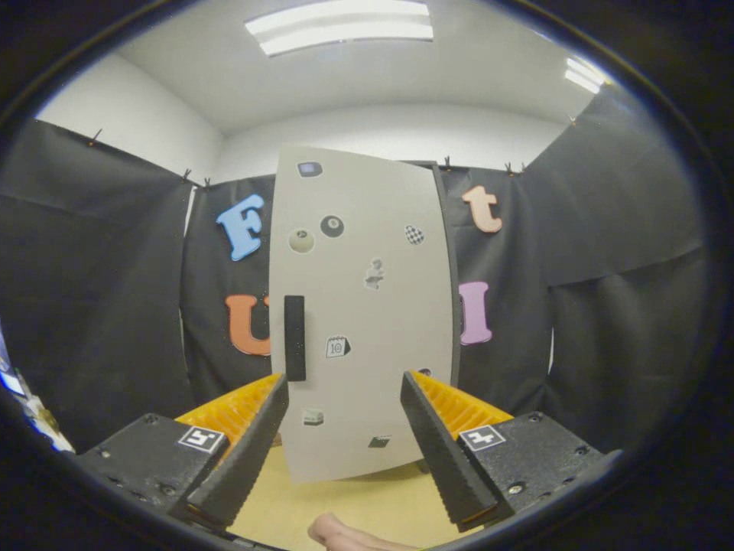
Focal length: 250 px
(1) Of the two, the point at (232,185) and the point at (432,201), which is closest to the camera?
Solution: point at (432,201)
(2) Of the two, the point at (462,177) and the point at (521,303), which is closest to the camera?
Solution: point at (521,303)
(3) How far is the point at (229,234) to the point at (238,224)? Report lengths in cm.
Solution: 7.3
